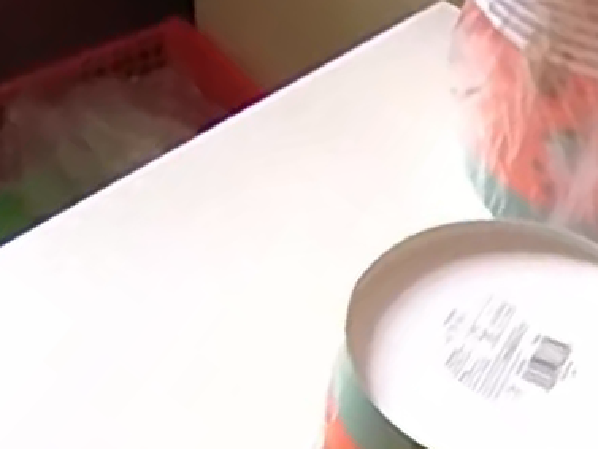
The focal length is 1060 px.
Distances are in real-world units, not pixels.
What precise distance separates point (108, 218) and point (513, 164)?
0.252 meters

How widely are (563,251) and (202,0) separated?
847 mm

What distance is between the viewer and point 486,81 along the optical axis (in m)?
0.614

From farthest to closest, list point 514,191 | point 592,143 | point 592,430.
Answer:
point 514,191 > point 592,143 > point 592,430

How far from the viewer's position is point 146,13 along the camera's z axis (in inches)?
47.04

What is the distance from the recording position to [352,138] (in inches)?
31.03

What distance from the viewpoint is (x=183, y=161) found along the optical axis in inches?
27.81

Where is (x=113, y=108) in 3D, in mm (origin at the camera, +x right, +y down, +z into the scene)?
(-198, -122, 1136)

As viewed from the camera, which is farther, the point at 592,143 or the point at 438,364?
the point at 592,143

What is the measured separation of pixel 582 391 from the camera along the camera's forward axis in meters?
0.404

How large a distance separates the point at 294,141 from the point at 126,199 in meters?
0.140

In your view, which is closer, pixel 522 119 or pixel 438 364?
pixel 438 364

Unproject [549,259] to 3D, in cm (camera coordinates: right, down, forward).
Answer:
(10.6, 1.5, 45.5)

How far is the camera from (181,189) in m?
0.705

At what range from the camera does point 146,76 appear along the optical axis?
119.8 cm

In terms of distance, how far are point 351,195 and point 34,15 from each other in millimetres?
463

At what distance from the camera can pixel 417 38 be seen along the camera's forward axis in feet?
2.653

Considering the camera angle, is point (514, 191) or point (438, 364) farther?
point (514, 191)

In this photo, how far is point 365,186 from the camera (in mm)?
792

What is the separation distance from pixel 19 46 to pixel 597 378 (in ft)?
2.693

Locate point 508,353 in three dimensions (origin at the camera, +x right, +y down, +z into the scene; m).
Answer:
(0.083, 0.051, 0.421)

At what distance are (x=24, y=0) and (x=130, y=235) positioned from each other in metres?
0.466

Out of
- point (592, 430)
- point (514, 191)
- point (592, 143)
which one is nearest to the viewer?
point (592, 430)
